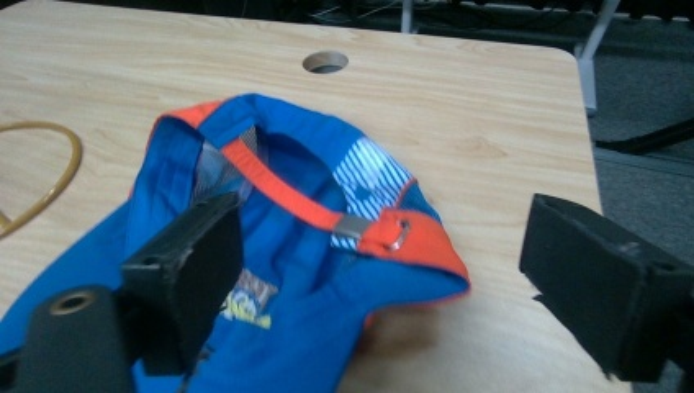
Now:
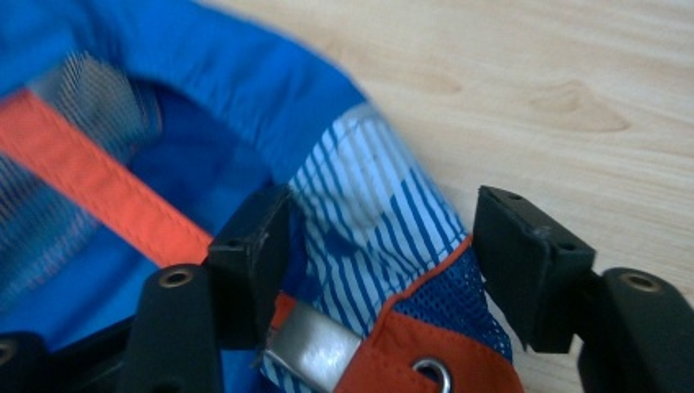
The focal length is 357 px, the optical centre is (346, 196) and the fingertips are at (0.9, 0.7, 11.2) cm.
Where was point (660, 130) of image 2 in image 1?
[522, 155]
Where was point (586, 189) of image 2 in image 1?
[484, 182]
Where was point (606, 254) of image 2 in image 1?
[493, 209]
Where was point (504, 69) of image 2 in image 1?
[442, 133]
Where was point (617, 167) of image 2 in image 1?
[499, 173]
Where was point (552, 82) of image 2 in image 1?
[466, 137]
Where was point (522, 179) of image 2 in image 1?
[451, 180]
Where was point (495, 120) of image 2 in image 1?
[437, 156]
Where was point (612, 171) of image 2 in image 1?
[497, 174]
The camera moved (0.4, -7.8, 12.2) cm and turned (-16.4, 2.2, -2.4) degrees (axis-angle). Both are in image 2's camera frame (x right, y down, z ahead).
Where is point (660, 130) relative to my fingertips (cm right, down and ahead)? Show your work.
In image 1: (522, 155)
Lens distortion: small
With the camera's turn undone = (522, 155) rotated by (16.4, -2.2, 2.4) degrees = (521, 55)
Shift in x = 521 − 660 = -139 px
Pixels from centre = 521 − 346 = 175 px
Depth = (focal length × move right − pixels from centre × move ahead) ÷ shift = (357 × 0.4 − 175 × 12.2) ÷ (-139) = (142.8 − 2135) ÷ (-139) = -1992.2 ÷ (-139) = 14.3 cm
Right of the camera = (x − centre x) × depth ÷ focal length = (660 − 346) × 14.3 ÷ 357 = 12.6 cm
Down from the camera = (y − centre y) × depth ÷ focal length = (130 − 196) × 14.3 ÷ 357 = -2.6 cm
Offset = (right, down, depth) − fingertips = (12.6, -2.6, 14.3) − (0.9, 0.7, 11.2) = (11.7, -3.3, 3.1) cm
Between the fingers? no
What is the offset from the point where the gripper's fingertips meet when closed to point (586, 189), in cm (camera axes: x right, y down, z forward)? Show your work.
In image 1: (484, 182)
Lens distortion: small
With the camera's turn undone = (484, 182) rotated by (16.4, -2.2, 2.4) degrees = (478, 82)
Shift in x = 478 − 586 = -108 px
Pixels from centre = 478 − 346 = 132 px
Depth = (focal length × move right − pixels from centre × move ahead) ÷ shift = (357 × 0.4 − 132 × 12.2) ÷ (-108) = (142.8 − 1610.4) ÷ (-108) = -1467.6 ÷ (-108) = 13.6 cm
Right of the camera ≈ 9.3 cm
Down from the camera ≈ -0.3 cm
Offset = (right, down, depth) − fingertips = (9.3, -0.3, 13.6) − (0.9, 0.7, 11.2) = (8.4, -1.0, 2.4) cm
Between the fingers? no
